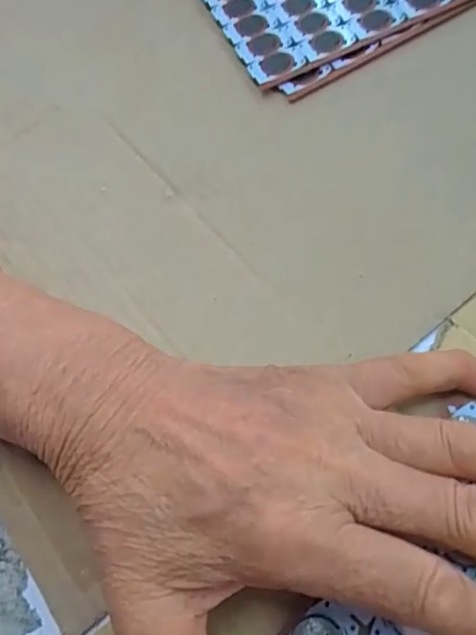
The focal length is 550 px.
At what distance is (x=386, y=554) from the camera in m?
0.16

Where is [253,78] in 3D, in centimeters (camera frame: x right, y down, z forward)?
(0.9, -13.2, 30.5)

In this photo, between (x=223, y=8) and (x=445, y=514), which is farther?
(x=223, y=8)

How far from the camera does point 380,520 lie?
166mm

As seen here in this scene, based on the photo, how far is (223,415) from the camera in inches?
7.26

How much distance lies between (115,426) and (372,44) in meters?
0.25

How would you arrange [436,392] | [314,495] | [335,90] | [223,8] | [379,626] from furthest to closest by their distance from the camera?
[223,8], [335,90], [436,392], [379,626], [314,495]

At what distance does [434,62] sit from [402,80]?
0.067 feet

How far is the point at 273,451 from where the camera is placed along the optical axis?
0.559ft

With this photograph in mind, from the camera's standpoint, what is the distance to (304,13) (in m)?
0.32

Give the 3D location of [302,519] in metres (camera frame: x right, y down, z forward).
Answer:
(0.018, 0.057, 0.155)

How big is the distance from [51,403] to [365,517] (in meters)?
0.11

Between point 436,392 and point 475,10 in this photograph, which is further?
point 475,10

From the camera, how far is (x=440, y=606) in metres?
0.15

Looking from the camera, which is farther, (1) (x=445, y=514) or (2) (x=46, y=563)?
(2) (x=46, y=563)

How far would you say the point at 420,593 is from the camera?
0.506 feet

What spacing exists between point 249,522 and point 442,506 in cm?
5.9

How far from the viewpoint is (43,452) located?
0.19 metres

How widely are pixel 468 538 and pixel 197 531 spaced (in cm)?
8.1

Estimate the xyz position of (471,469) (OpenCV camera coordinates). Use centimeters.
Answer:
(7.5, 4.9, 17.3)

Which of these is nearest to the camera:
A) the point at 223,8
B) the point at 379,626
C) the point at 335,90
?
the point at 379,626

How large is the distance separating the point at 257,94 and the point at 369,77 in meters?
0.06

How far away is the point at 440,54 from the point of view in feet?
0.98
